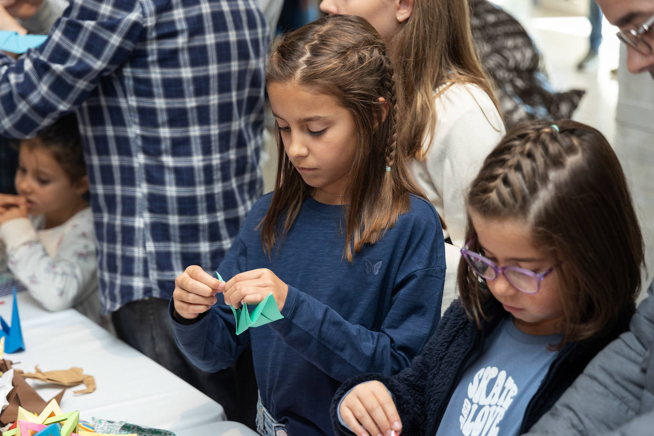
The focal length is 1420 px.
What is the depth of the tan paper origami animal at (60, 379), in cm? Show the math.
Endpoints: (21, 375), (94, 379)
True span ≈ 11.4 cm
Span in the image = √((94 - 21)² + (379 - 375)²) = 73 px
Distance = focal length · true span / span in the image = 1420 · 11.4 / 73 = 221.8 cm
